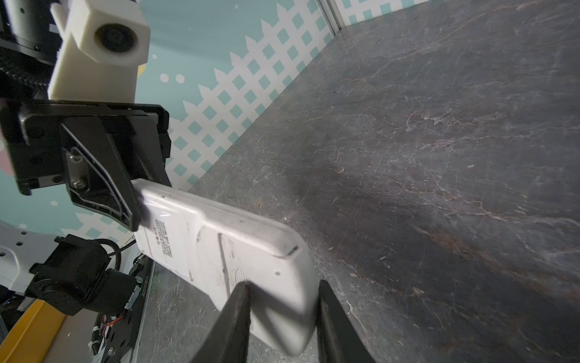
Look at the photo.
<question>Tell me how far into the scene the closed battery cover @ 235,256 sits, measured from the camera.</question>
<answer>~3.6 inches</answer>
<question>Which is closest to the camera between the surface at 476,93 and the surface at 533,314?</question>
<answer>the surface at 533,314</answer>
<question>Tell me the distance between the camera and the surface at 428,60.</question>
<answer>~11.1 inches</answer>
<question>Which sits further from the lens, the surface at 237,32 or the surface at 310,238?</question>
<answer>the surface at 237,32</answer>
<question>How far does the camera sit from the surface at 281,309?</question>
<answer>~3.4 inches</answer>
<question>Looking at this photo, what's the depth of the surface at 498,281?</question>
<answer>~5.2 inches</answer>
